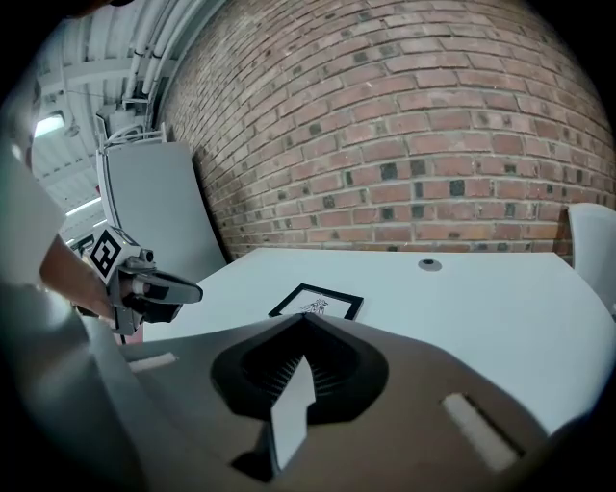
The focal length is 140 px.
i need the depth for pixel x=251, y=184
604 millimetres
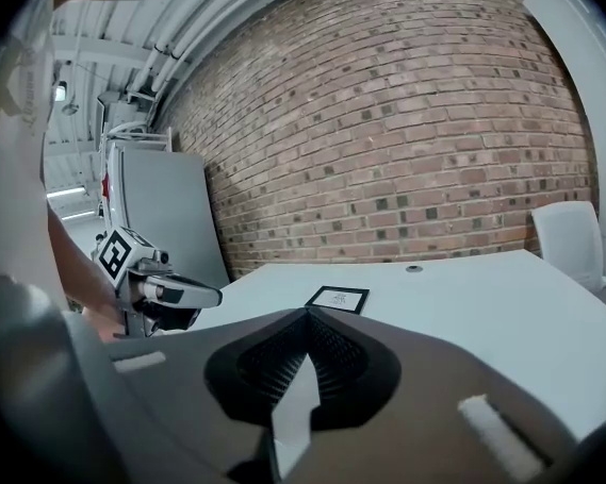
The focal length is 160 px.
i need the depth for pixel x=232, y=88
718 millimetres
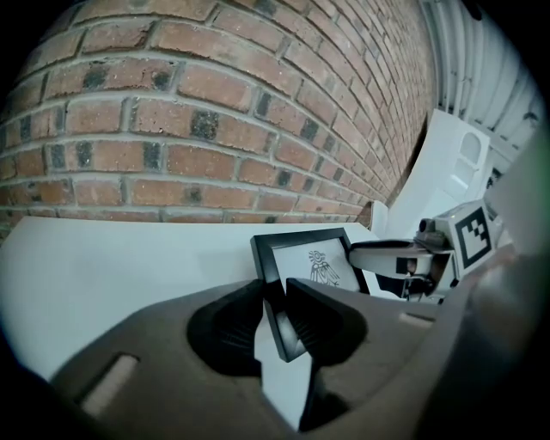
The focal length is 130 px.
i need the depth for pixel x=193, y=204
215 millimetres
